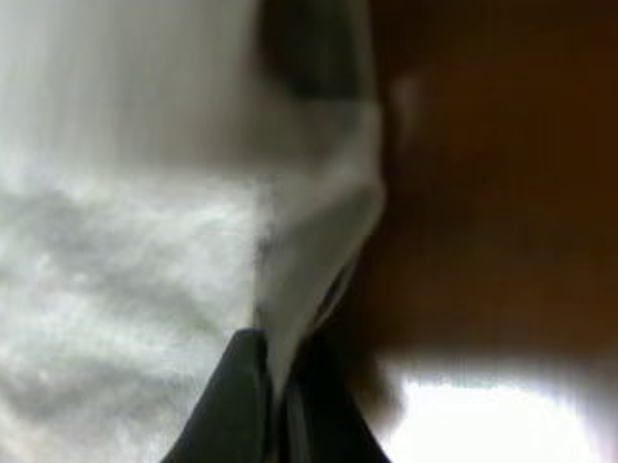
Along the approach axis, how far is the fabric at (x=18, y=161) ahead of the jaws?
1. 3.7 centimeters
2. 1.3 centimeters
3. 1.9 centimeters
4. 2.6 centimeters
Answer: 1.
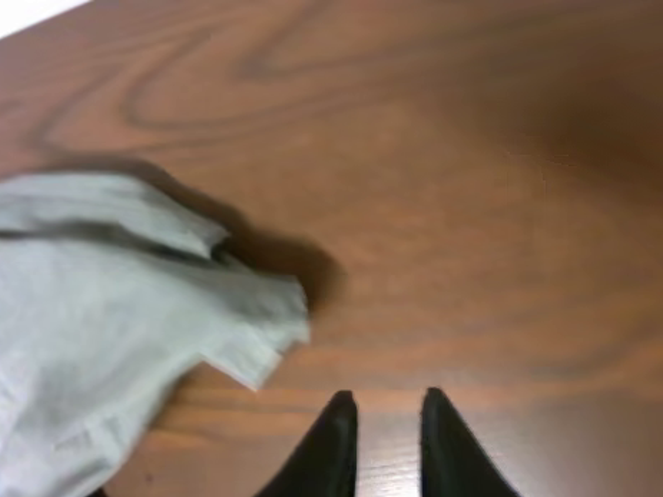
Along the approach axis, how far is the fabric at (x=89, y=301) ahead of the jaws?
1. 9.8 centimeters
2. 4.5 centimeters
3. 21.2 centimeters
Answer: 3.
